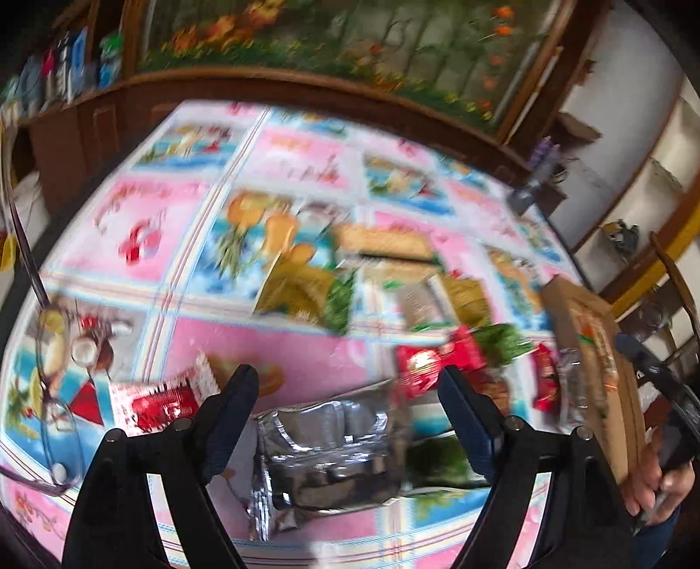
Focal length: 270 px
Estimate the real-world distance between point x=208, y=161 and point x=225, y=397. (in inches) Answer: 10.8in.
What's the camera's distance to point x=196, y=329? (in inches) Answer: 5.8in.
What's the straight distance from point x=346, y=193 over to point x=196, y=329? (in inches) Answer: 8.1in.
